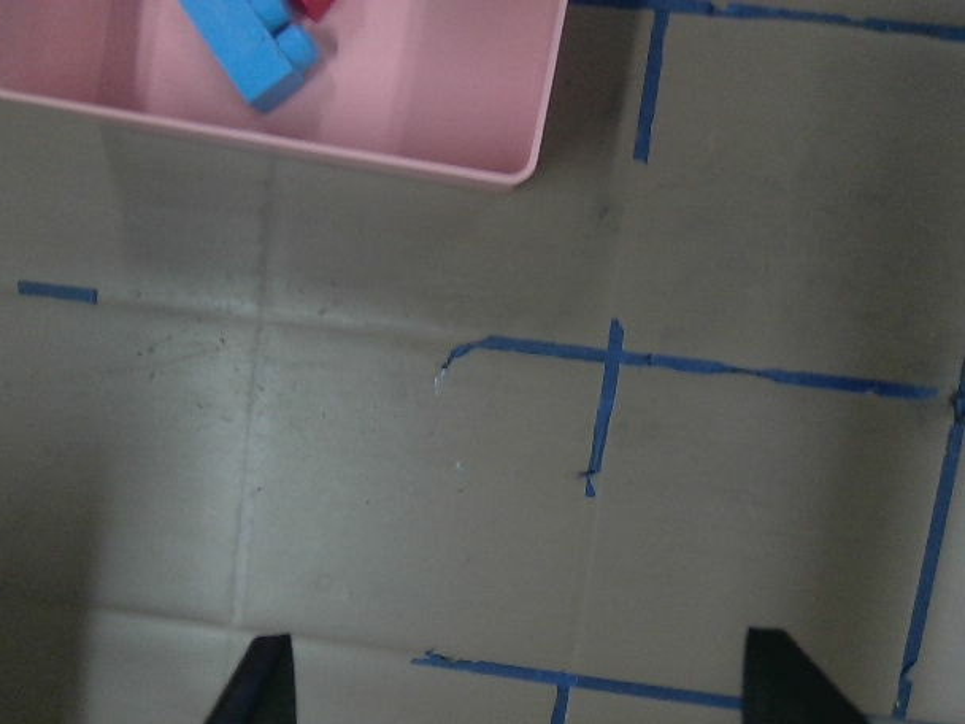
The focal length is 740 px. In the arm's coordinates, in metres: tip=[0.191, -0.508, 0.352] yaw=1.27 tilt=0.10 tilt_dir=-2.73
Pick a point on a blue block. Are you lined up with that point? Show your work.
Blue block: pixel (269, 64)
Going straight down, the gripper lands at: (512, 443)
Gap right in the image: about -0.150 m
Gap up in the image: about 0.250 m
Image right, in the arm's axes = (cos(yaw), sin(yaw)) = (cos(1.27), sin(1.27)) = (0.296, 0.955)
Image up, in the arm's axes = (-sin(yaw), cos(yaw)) = (-0.955, 0.296)
Move = gap right * image right + gap up * image up = -0.150 * (0.296, 0.955) + 0.250 * (-0.955, 0.296) = (-0.283, -0.069) m
Goal = tip + move = (0.191, -0.508) + (-0.283, -0.069) = (-0.092, -0.577) m
Length of the move = sqrt((-0.283)^2 + (-0.069)^2) = 0.291 m
Lined up (within 0.02 m)? 0.291 >= 0.02, so no
